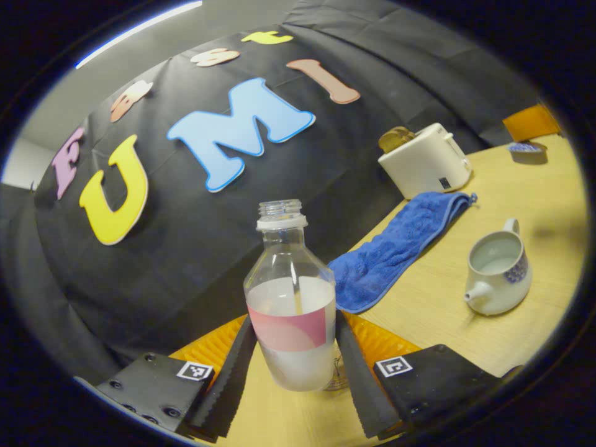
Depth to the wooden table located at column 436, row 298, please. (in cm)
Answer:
19.6 centimeters
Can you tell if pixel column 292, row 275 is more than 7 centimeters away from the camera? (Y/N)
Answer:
Y
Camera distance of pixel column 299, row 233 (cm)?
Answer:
11.0 centimeters
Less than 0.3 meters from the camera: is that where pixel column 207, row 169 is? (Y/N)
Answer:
N
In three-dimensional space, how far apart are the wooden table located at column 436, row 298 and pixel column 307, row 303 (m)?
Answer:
0.213 meters
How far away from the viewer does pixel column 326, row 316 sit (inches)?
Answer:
4.0 inches
